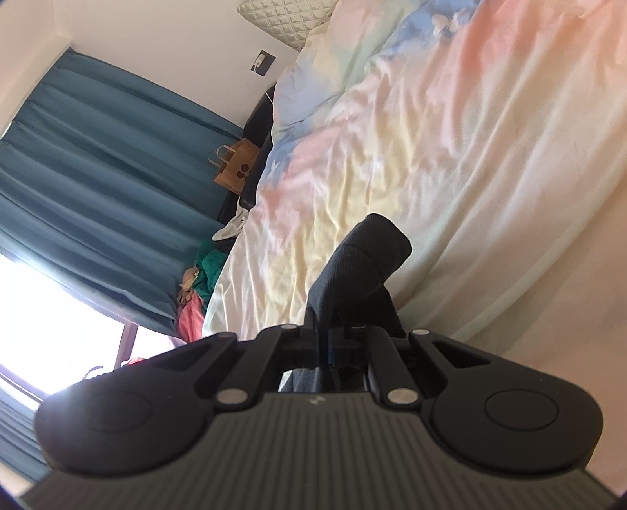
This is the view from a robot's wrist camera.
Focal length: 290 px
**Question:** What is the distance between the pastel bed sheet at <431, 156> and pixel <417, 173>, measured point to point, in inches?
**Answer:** Close to 0.9 inches.

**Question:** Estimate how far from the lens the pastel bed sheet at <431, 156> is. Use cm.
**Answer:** About 27.6 centimeters from the camera.

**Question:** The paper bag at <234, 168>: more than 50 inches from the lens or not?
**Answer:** Yes.

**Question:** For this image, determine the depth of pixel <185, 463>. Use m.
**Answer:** I'd say 0.035 meters.

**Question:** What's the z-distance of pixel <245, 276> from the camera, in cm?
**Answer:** The camera is 64.4 centimeters from pixel <245, 276>.

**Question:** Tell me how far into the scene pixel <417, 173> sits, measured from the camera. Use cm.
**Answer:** About 28.8 centimeters.

